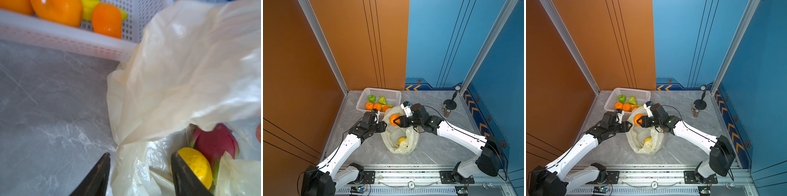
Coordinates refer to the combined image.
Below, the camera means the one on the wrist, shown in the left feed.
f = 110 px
Question: Is the yellow citrus @ (x=197, y=164) higher or lower than the gripper's aim point in the wrist camera, and by what distance? I need it in inches.
Answer: 4.6 inches down

Question: Is the gripper going to be short of the yellow citrus @ (x=197, y=164) even after moving 6 inches in the direction it points? Yes or no?
Answer: No

Question: From the jaws, how far left or right is the yellow citrus @ (x=197, y=164)? I need it in inches.
Answer: 4.2 inches right

Question: How far ahead of your fingertips is the pink dragon fruit @ (x=216, y=142), counting only the way the gripper faces? I need it in inches.
Answer: 4.3 inches

